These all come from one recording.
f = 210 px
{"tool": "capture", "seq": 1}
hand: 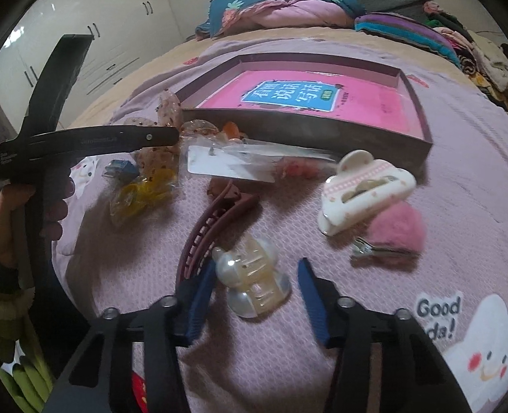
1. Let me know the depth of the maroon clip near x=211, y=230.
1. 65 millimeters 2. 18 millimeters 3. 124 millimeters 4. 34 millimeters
3
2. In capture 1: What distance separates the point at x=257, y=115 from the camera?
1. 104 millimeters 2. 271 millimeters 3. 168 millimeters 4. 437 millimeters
3
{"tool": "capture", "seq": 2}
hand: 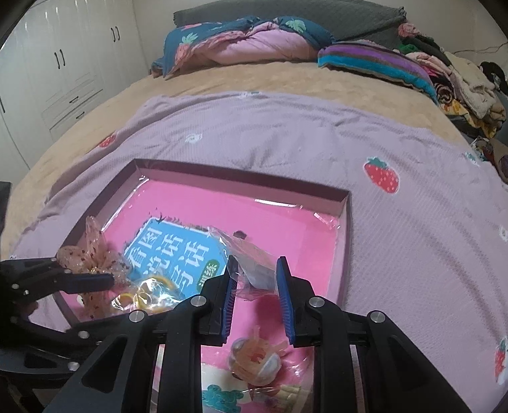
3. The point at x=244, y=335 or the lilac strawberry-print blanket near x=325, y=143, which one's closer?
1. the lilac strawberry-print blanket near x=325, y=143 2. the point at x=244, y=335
2
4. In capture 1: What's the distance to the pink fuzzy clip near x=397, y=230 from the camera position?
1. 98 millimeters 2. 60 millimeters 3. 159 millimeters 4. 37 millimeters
1
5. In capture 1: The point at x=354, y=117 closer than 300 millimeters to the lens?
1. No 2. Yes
2
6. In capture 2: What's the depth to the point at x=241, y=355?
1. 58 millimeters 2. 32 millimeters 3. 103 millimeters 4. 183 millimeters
3
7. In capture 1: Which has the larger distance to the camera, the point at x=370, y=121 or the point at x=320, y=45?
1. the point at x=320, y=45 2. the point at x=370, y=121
1
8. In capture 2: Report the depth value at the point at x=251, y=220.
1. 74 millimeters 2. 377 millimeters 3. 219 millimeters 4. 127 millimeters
3
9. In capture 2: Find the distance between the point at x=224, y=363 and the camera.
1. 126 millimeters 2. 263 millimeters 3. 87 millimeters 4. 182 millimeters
1
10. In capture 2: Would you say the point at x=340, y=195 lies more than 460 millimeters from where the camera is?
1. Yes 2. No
2
